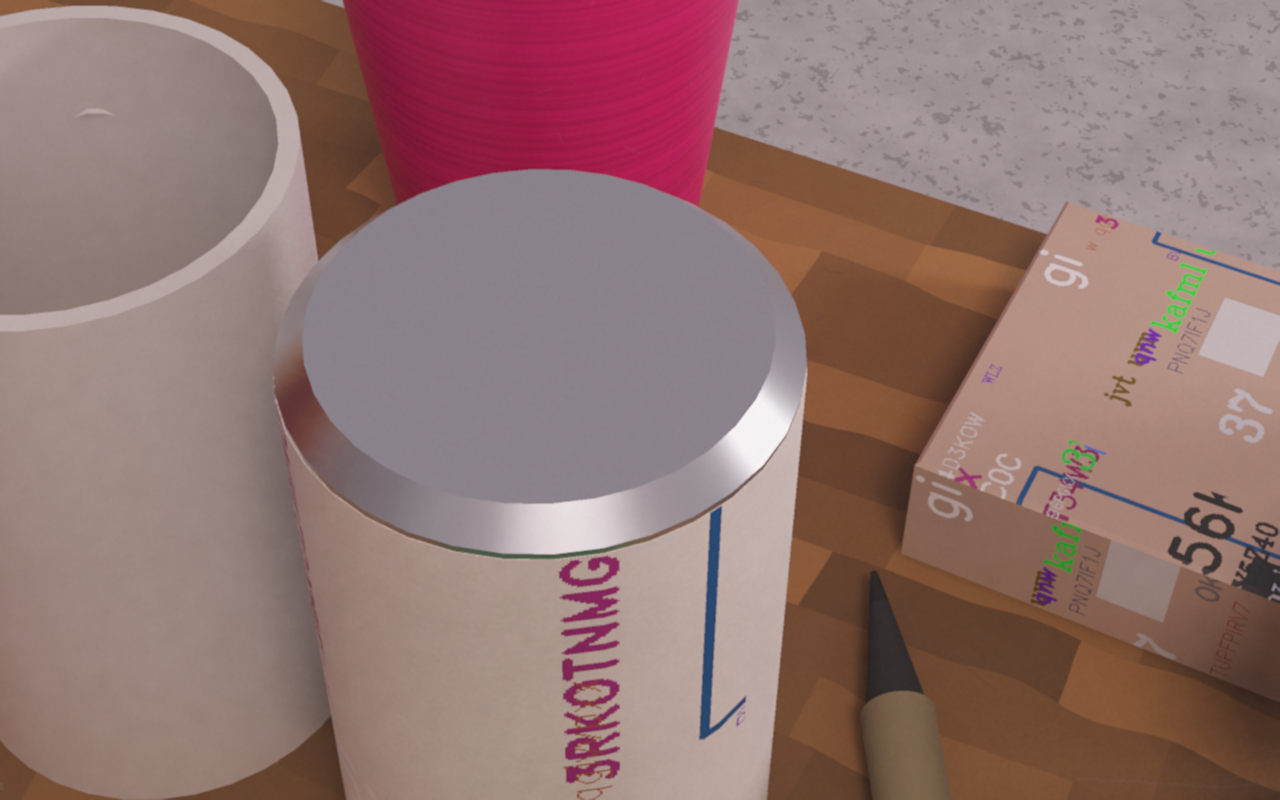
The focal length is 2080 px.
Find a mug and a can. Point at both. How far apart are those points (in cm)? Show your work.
Mug: pixel (148, 406), depth ≈ 28.4 cm
Can: pixel (545, 492), depth ≈ 23.6 cm
Gap across the image ≈ 5.7 cm
Depth gap = 28.4 - 23.6 = 4.8 cm
Straight-line distance = √(gap across the image² + depth gap²) = √(5.7² + 4.8²) = 7.5 cm
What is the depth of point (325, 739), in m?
0.36
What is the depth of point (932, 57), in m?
1.75
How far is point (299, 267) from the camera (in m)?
0.30
